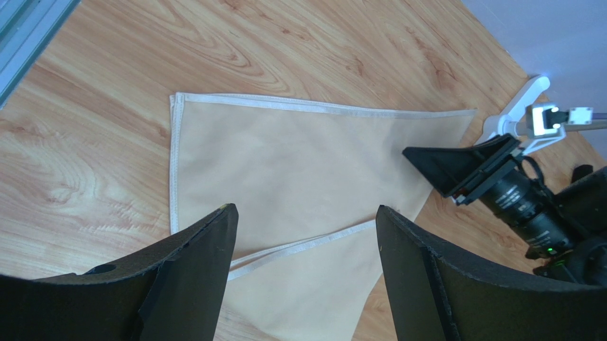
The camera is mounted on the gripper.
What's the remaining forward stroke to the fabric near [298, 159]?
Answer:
17.3 cm
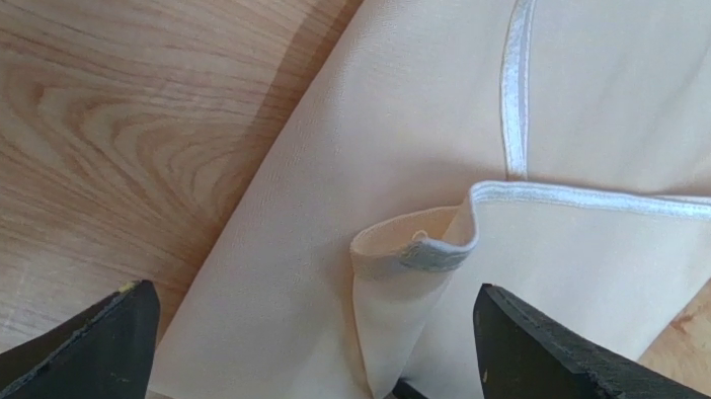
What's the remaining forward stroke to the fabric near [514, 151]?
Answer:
9.3 cm
